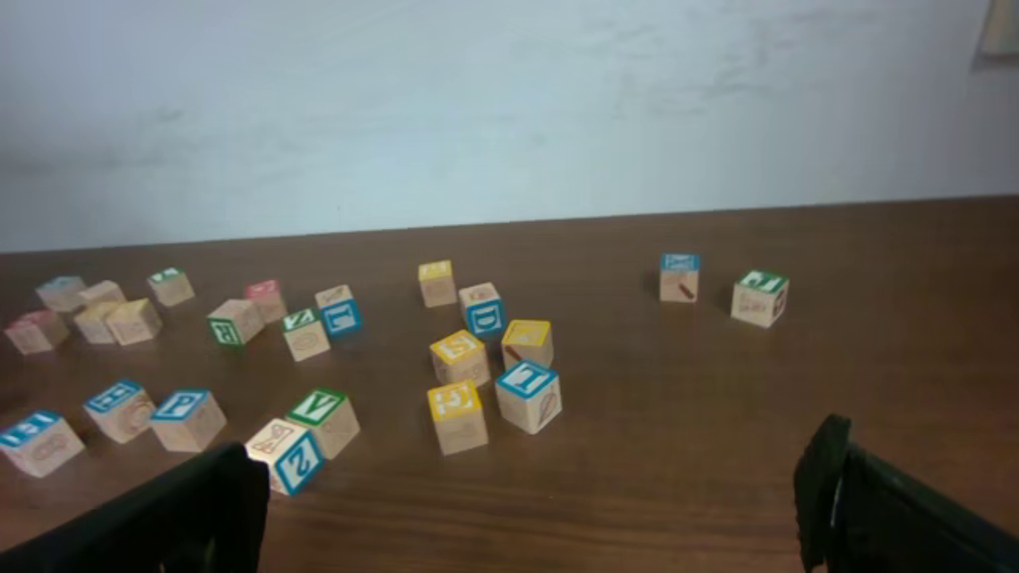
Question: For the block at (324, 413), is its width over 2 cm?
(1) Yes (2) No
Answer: (1)

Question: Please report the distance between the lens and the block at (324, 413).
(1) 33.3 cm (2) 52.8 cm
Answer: (1)

